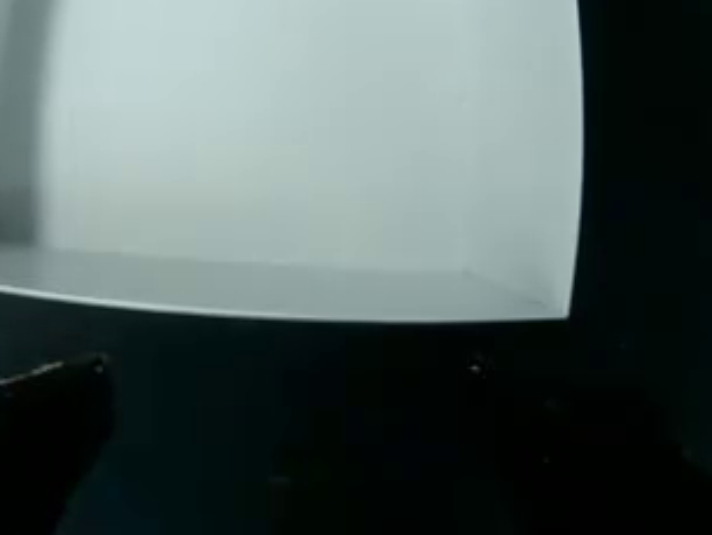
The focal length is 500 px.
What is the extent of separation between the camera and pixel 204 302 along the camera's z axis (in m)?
0.216

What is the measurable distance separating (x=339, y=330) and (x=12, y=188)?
10.61 inches

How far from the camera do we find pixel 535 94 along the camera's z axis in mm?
253

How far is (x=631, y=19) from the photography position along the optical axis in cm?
36.1

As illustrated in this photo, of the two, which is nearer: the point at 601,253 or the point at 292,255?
the point at 292,255

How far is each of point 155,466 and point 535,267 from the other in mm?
318

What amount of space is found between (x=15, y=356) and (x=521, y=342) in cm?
40.7

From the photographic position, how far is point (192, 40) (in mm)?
307

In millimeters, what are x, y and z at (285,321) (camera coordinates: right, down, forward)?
(-49, 39, 351)

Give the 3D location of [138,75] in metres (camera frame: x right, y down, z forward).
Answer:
(-0.152, -0.133, 0.305)

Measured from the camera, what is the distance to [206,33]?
30.8cm

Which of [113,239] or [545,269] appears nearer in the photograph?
[545,269]

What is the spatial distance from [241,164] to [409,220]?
4.94 inches

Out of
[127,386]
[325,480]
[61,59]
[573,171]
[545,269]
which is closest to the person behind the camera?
[573,171]

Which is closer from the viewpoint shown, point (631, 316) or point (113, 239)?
point (113, 239)

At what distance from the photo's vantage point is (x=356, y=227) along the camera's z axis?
1.140 ft

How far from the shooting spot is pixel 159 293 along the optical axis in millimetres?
223

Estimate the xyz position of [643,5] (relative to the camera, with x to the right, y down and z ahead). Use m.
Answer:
(0.283, -0.229, 0.361)

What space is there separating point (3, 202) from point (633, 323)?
541mm

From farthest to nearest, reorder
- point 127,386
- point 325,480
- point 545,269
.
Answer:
point 325,480 → point 127,386 → point 545,269

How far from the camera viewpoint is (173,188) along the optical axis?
1.059ft

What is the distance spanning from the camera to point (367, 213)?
34.7cm

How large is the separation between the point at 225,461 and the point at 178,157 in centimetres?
23.7
